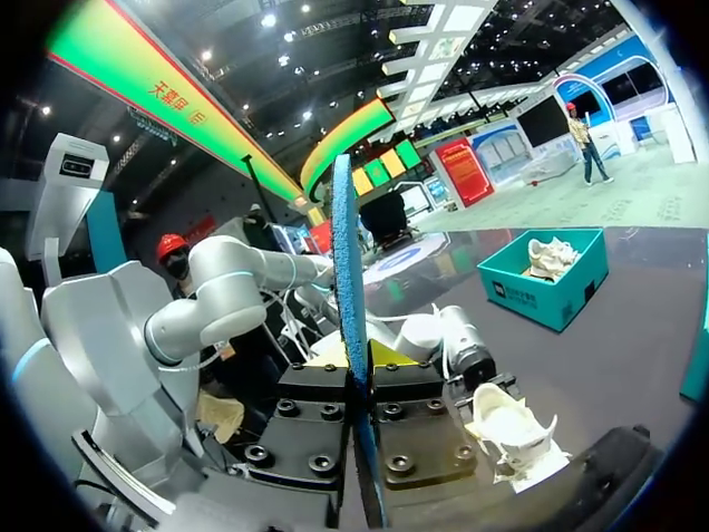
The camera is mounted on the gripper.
How far off is pixel (259,146) from whoever took this picture (metres)? A rough figure will do. Answer: Roughly 5.9 m
Tell me the distance from the viewpoint to pixel (258,87). [metres] A rough figure will do. Answer: Roughly 4.5 m
does pixel (366,441) exceed 0.049 m in distance from the camera
True or false? Answer: True
Which has the larger distance to the camera, pixel (399,307) or pixel (429,93)? Answer: Pixel (429,93)
How do pixel (372,104) and pixel (466,129) compare, which is closer to the camera? Answer: Pixel (372,104)
